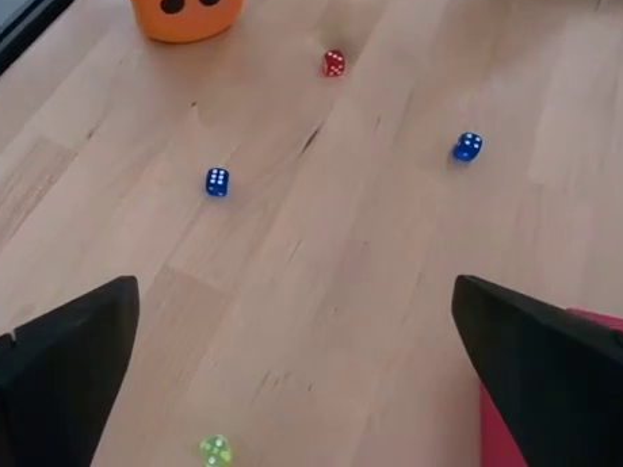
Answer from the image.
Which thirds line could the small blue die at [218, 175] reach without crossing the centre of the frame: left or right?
Left.

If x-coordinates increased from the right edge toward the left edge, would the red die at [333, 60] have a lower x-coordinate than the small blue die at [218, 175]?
Yes.

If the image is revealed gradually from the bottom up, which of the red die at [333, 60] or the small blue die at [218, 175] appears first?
The small blue die.

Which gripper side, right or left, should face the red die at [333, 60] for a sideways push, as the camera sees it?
Right.

